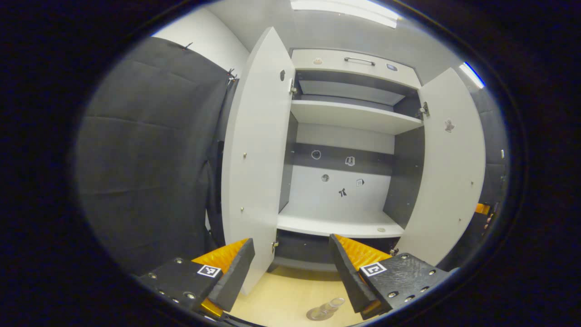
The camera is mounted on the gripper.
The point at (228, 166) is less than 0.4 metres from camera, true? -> Yes.
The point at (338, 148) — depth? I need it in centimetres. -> 65.6 centimetres.
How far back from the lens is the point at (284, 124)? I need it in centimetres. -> 38.7 centimetres.
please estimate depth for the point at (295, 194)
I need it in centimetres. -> 71.6 centimetres.
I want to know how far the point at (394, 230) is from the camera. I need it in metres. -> 0.386 metres.
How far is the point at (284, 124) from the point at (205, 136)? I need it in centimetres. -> 79.4 centimetres.
